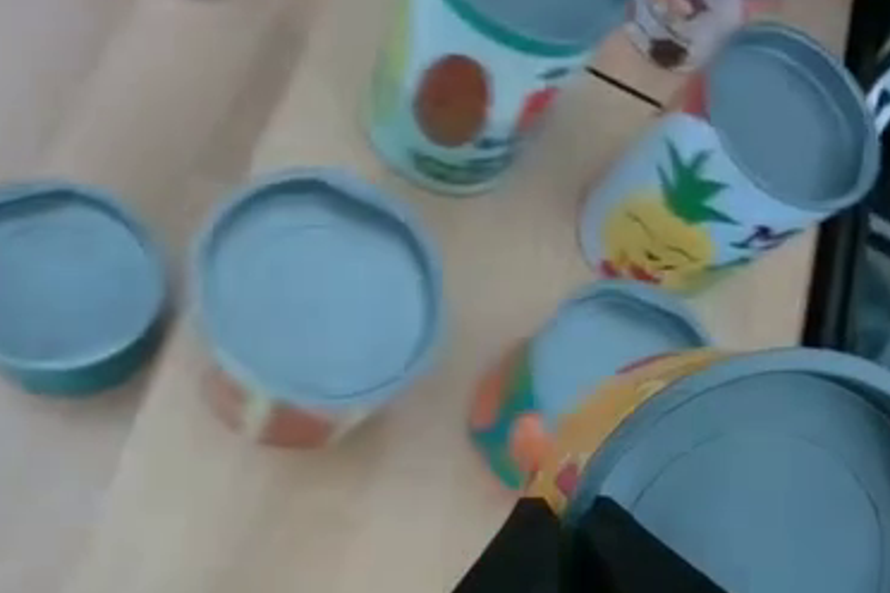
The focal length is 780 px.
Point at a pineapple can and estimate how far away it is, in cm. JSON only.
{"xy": [754, 161], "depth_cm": 22.4}
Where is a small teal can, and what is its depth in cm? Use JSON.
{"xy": [53, 273], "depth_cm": 24.6}
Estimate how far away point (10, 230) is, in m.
0.24
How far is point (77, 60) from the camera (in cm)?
29.2
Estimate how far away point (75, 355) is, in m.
0.24
